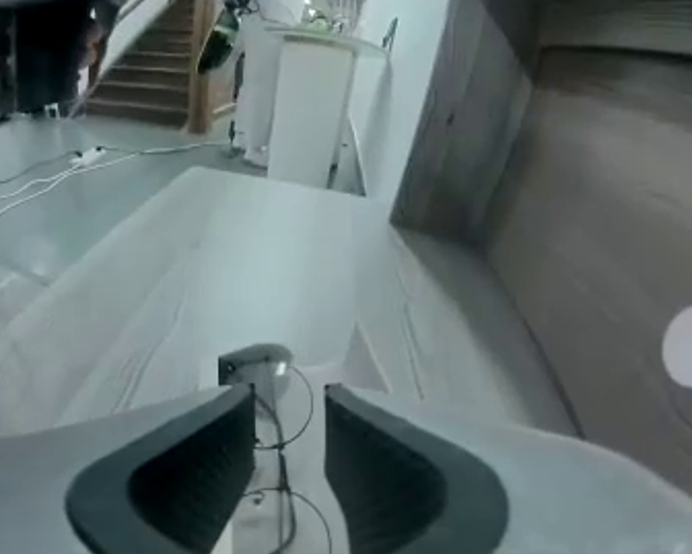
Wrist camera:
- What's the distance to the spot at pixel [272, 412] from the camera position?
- It's 18.8 cm away.
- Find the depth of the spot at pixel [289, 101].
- 116.4 cm, roughly.
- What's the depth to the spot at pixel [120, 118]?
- Around 217.9 cm.
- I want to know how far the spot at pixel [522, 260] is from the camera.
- I'd estimate 34.6 cm.
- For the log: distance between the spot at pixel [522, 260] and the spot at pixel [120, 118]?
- They're about 328.8 cm apart.
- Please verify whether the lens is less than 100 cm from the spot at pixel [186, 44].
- no
